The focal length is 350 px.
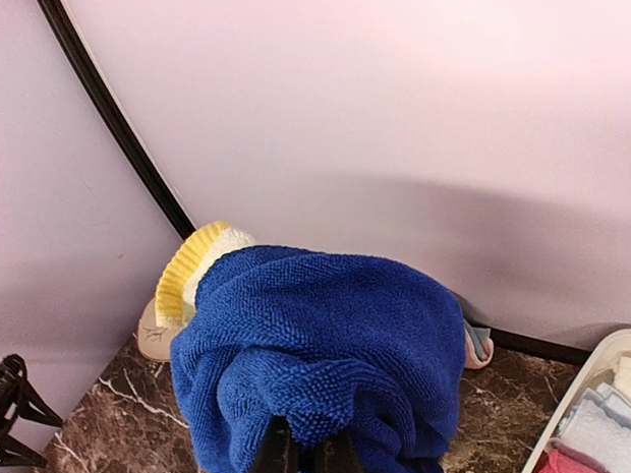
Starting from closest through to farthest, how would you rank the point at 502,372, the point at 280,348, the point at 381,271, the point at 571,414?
the point at 280,348 → the point at 381,271 → the point at 571,414 → the point at 502,372

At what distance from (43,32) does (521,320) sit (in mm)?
895

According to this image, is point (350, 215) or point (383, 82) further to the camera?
point (350, 215)

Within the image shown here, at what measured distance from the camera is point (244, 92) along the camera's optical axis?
0.386 meters

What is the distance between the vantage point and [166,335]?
0.584m

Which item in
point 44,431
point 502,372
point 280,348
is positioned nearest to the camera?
point 280,348

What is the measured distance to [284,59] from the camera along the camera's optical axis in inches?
12.85

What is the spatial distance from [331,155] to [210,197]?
0.309m

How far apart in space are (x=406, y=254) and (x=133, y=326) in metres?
0.594

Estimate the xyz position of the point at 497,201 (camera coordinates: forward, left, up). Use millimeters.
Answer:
(311, -179, 34)

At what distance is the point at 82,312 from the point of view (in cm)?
57.5

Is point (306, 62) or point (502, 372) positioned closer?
point (306, 62)

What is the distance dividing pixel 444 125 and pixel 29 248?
0.664 m

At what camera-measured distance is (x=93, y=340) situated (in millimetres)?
595

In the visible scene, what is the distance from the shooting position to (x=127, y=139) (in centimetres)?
59.1

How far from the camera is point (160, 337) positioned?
58.4cm

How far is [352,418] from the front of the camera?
7.4cm

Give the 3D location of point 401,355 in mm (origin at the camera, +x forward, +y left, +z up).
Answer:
(94, -25, -34)

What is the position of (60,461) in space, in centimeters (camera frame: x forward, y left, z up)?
(43.1, 47.0, -42.0)

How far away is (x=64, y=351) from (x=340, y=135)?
648 millimetres

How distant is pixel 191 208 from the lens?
0.684 metres

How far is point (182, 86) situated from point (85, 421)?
0.611 m

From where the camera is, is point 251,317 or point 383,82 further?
point 383,82
